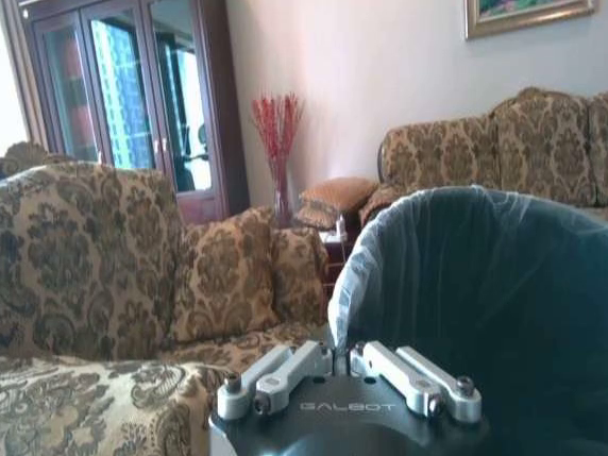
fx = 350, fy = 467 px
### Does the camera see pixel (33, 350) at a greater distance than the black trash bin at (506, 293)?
yes

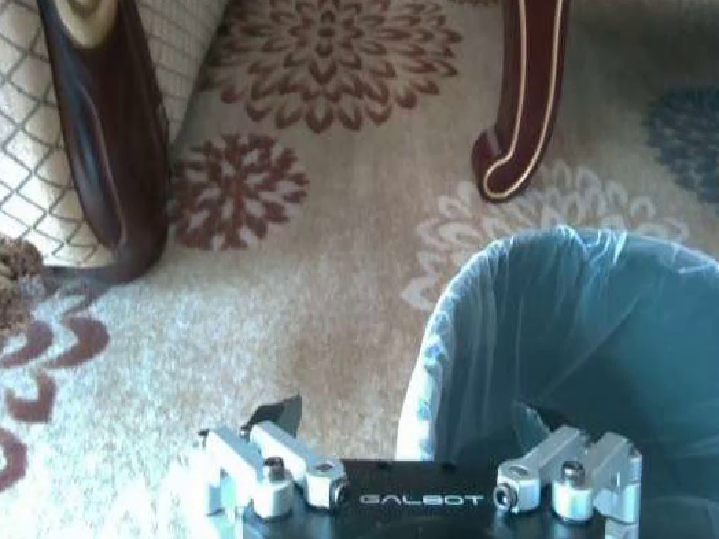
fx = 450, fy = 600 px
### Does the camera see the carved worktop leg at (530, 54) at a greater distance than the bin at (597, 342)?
yes

